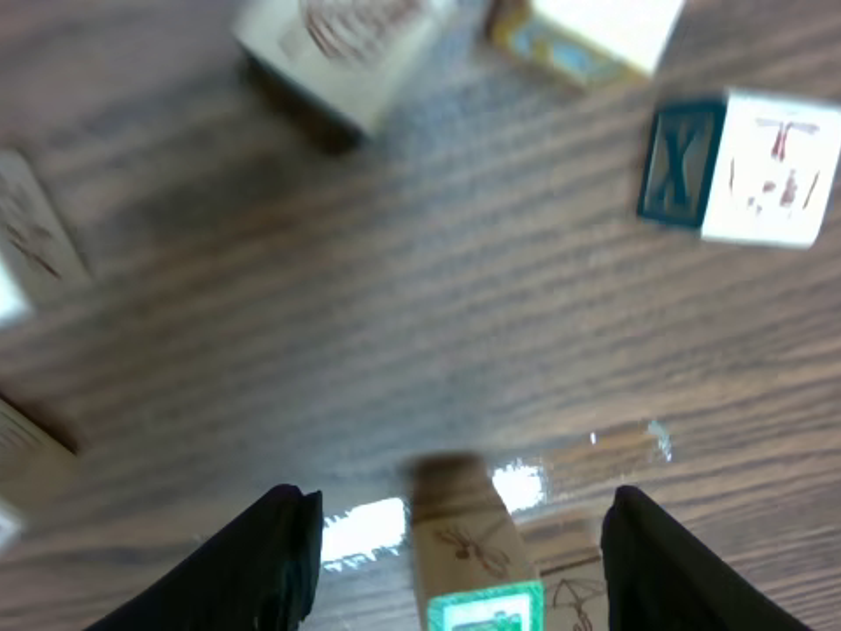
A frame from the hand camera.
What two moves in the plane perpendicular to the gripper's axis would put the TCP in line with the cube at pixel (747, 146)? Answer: You'd move 7 centimetres right and 5 centimetres up.
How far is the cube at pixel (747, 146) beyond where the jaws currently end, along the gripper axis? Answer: I'd say 6 centimetres.
